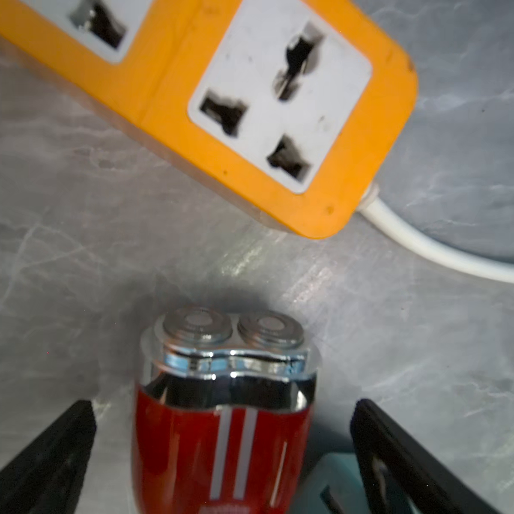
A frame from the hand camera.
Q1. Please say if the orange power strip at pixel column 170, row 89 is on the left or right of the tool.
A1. I'd say left.

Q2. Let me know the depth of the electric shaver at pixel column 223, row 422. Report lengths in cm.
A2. Looks like 7.8 centimeters.

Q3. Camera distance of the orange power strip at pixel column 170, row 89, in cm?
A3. 6.4 centimeters.

